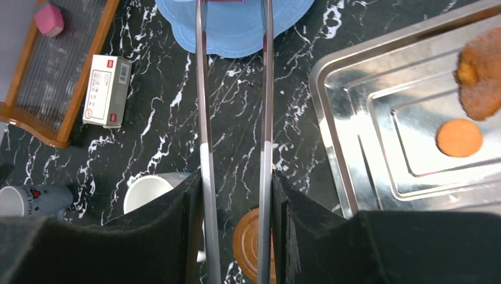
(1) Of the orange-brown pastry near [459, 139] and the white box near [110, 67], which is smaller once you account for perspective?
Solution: orange-brown pastry
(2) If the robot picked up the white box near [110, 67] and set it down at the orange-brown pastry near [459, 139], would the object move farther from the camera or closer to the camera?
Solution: closer
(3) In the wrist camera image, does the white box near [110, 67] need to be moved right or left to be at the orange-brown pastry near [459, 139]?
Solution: right
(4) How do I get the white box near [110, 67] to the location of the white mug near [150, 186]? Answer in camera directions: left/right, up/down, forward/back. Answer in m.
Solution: right by 0.098, then down by 0.177, then back by 0.082
